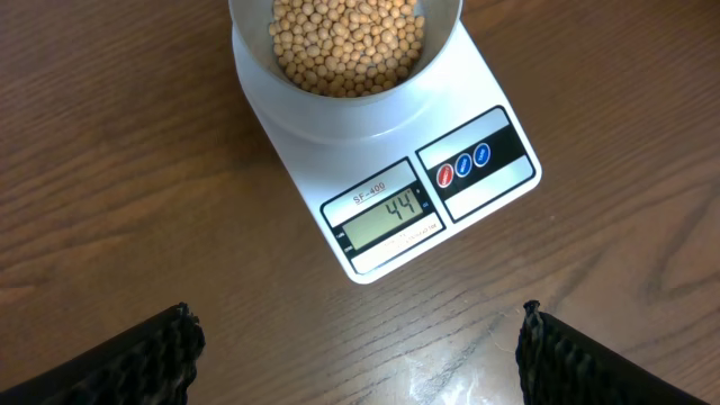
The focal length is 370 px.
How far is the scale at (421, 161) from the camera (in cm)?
25.0
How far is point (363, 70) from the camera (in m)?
0.218
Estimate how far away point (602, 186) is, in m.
0.265
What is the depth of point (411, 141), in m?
0.243
